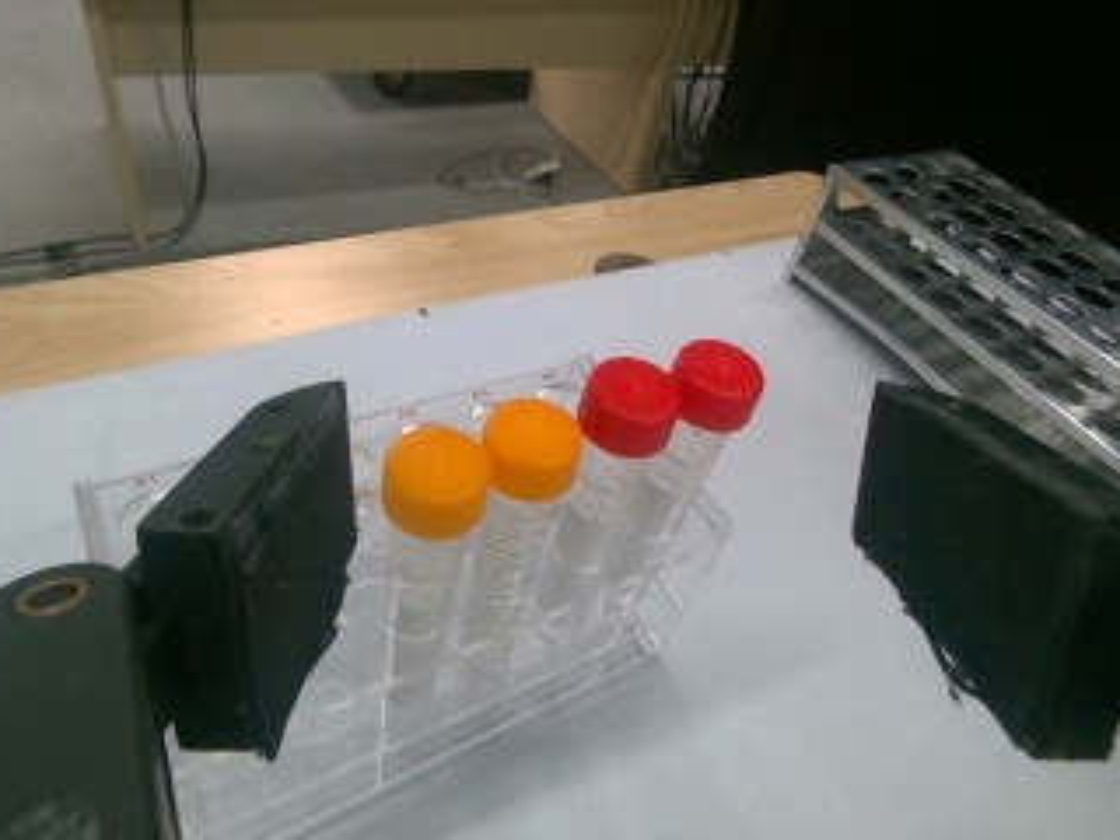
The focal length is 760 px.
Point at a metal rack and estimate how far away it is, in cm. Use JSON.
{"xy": [957, 232], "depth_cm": 36.5}
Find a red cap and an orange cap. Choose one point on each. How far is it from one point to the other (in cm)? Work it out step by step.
Red cap: pixel (628, 404), depth ≈ 15.8 cm
Orange cap: pixel (432, 495), depth ≈ 14.1 cm
Gap in the image plane ≈ 4.2 cm
Depth gap = 15.8 − 14.1 = 1.7 cm
Straight-line distance = √(gap in the image plane² + depth gap²) = √(4.2² + 1.7²) = 4.5 cm
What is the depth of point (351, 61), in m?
1.430
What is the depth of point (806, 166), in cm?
136.7
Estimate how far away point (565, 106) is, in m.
2.142
